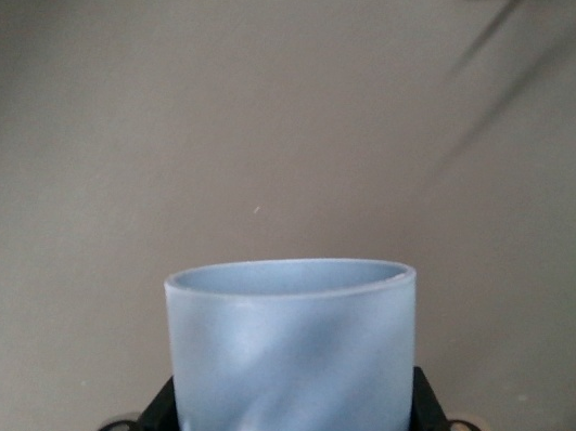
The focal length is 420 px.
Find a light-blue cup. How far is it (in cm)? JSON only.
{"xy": [293, 349], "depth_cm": 9.6}
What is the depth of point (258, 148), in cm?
51.0
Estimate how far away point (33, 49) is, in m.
0.464
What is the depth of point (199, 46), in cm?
46.2
